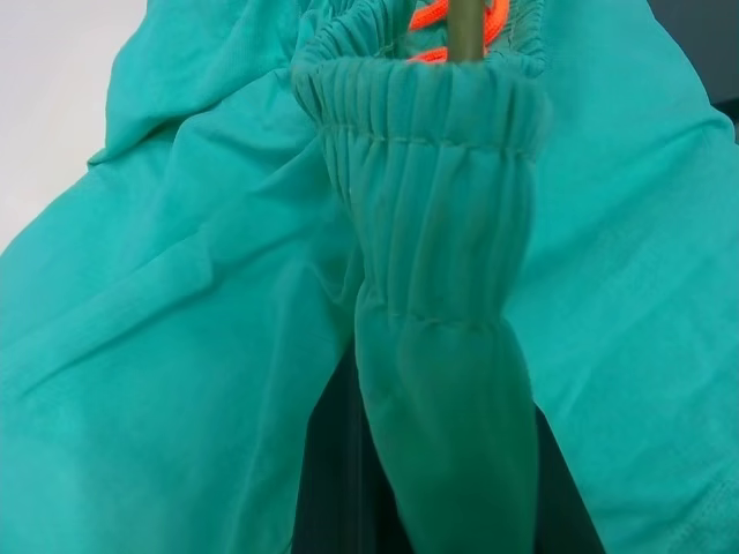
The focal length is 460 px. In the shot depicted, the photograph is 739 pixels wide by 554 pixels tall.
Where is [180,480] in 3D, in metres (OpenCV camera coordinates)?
(-0.046, 0.049, 0.110)

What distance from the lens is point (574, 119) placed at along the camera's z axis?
126mm

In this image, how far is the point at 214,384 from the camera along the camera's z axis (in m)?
0.116

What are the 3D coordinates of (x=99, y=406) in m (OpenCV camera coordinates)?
(-0.071, 0.034, 0.119)

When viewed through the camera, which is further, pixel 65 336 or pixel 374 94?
pixel 65 336

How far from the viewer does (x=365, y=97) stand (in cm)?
6.2

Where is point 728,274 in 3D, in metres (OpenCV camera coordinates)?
(0.089, -0.001, 0.111)

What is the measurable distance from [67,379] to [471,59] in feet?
0.421

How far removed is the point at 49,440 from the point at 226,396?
5.1 cm

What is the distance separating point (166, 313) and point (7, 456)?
0.056m

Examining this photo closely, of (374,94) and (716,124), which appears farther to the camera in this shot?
(716,124)

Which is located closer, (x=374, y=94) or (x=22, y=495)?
(x=374, y=94)

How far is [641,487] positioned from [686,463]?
0.46 inches

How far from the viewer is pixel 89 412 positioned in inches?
4.70

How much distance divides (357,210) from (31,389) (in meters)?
0.114

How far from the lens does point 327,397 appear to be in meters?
0.063

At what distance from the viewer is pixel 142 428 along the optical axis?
0.116m

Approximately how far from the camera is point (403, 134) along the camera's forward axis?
60 mm

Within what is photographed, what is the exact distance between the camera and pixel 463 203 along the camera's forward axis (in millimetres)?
58

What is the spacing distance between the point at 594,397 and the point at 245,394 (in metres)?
0.083

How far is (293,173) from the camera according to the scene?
0.126 m
